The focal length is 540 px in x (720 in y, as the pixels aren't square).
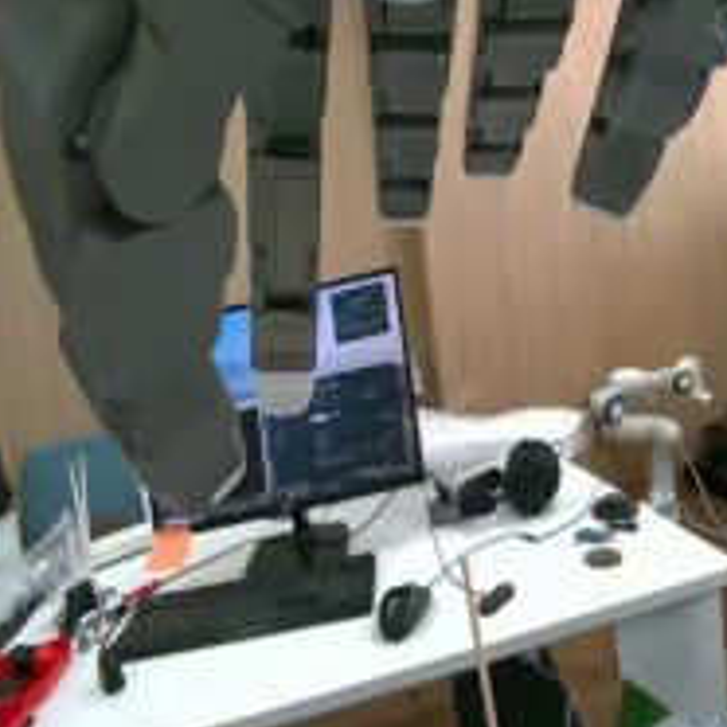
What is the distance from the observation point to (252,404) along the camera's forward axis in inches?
41.87

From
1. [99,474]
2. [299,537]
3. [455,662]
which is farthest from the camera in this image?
[99,474]

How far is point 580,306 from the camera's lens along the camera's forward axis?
2.642m

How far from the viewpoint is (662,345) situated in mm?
2790

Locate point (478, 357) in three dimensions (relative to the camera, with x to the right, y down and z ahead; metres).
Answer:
(0.555, -0.021, 2.570)

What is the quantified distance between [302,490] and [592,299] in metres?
2.087

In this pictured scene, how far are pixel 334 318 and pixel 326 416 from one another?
14.6 centimetres

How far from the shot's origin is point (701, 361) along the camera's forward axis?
282.1cm

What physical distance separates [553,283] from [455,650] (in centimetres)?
215.7

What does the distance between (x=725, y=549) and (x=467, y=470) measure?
1.888 m

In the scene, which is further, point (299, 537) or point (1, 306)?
point (1, 306)

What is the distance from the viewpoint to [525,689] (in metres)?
1.065

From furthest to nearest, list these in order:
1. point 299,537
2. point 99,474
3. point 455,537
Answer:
point 99,474
point 299,537
point 455,537

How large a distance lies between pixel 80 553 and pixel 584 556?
1021mm

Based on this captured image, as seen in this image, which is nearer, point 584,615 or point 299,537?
point 584,615

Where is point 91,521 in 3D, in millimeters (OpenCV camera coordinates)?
(-1211, 533, 2404)

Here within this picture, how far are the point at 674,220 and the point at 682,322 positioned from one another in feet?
1.341

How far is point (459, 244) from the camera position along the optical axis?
2.547m

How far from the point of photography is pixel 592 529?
904mm

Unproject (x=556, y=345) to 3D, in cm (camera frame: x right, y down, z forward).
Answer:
(95.6, -6.5, 262.3)

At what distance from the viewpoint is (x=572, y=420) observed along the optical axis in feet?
3.911

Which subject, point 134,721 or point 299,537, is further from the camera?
point 299,537

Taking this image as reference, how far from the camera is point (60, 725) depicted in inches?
29.34
